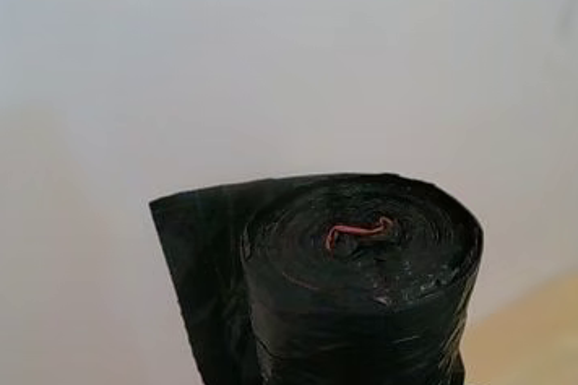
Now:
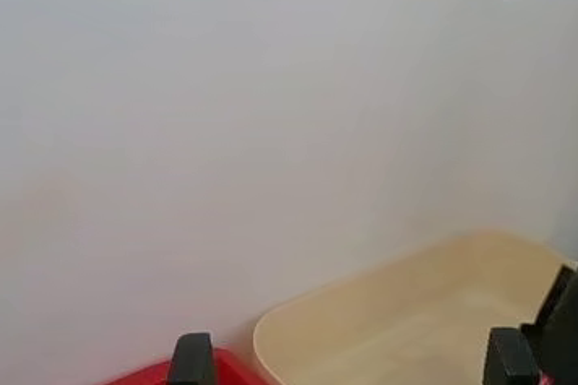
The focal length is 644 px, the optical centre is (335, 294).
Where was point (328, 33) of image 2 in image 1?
[388, 124]
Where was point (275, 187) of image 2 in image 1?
hidden
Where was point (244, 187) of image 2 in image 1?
hidden
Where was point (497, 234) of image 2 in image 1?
out of view
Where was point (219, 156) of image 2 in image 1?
hidden
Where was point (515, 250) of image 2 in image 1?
out of view
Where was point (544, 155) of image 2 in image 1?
out of view
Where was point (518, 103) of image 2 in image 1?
out of view
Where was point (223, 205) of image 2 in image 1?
hidden
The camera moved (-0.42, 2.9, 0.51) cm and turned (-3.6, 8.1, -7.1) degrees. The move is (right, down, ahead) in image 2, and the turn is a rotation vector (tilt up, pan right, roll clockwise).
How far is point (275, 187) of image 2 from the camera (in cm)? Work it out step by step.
In image 1: hidden, so can't triangulate
Estimated depth: about 41.4 cm
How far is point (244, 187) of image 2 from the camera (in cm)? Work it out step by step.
In image 1: hidden, so can't triangulate
Estimated depth: about 39.5 cm
